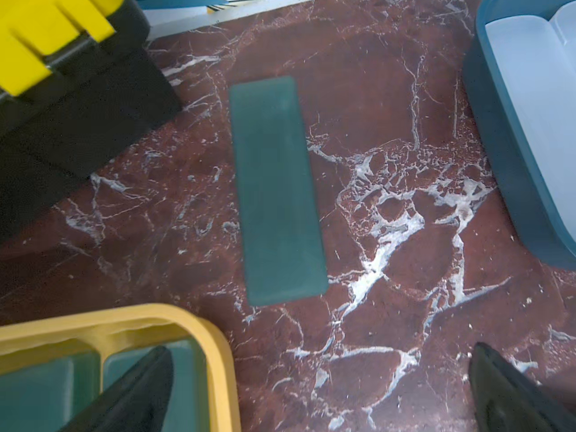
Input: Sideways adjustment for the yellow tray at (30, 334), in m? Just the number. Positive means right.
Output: -0.187
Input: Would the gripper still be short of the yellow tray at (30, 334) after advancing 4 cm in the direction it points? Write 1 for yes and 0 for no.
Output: 1
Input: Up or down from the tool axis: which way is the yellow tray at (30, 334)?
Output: down
